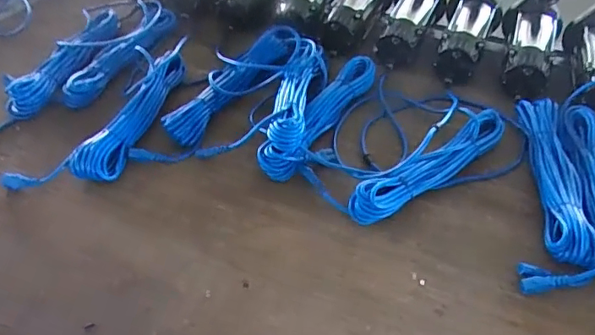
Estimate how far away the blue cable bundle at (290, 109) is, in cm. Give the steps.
Edges: (316, 45), (270, 179)
Physical size ≈ 26.4 cm
Size in the image = √((316 − 270)² + (179 − 45)²) = 142 px
Focal length ≈ 510 px
Distance from the camera = focal length × physical size / size in the image = 510 × 26.4 / 142 = 94.8 cm
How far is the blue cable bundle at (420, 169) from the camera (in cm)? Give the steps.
Edges: (349, 215), (503, 122)
Physical size ≈ 30.1 cm
Size in the image = √((503 − 349)² + (215 − 122)²) = 180 px
Distance from the camera = focal length × physical size / size in the image = 510 × 30.1 / 180 = 85.3 cm
